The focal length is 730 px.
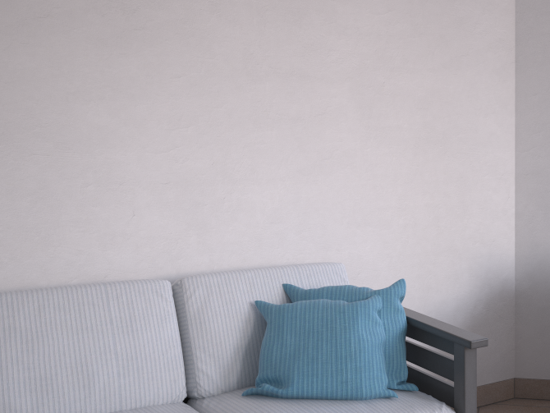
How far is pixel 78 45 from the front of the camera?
2.40m

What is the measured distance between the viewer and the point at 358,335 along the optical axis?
225 centimetres

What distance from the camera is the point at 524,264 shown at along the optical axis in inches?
132

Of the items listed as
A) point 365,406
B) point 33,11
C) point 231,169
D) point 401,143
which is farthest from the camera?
point 401,143

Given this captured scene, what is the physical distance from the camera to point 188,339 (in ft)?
7.72

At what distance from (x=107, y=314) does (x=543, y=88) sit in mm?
2204

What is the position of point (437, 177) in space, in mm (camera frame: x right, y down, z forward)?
(704, -125, 3120)

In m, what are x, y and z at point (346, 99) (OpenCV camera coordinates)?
(0.29, -0.43, 2.89)

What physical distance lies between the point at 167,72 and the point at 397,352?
1.22m

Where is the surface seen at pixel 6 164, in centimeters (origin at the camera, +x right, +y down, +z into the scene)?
(-83, -13, 232)

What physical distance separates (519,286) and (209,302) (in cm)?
167

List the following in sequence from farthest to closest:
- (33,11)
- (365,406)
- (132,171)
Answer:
(132,171) > (33,11) > (365,406)

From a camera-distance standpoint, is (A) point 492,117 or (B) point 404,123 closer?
(B) point 404,123

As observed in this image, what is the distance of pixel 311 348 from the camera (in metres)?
2.24

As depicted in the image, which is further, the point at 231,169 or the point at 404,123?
the point at 404,123

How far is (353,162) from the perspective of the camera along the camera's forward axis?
291 centimetres

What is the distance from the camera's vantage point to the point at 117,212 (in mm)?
2484

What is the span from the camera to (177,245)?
2587mm

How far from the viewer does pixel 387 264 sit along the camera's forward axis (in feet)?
9.89

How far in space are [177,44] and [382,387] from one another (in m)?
1.34

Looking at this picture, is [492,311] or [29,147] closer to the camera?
[29,147]

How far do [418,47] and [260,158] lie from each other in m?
0.88

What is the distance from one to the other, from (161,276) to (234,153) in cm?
51
